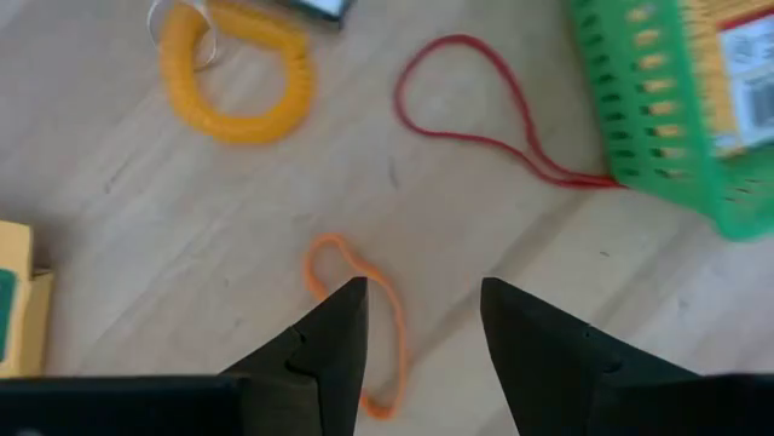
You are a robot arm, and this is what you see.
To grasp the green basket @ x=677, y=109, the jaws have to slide right.
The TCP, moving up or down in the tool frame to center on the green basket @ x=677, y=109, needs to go 48 millimetres up.
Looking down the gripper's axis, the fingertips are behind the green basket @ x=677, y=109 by 17 millimetres.
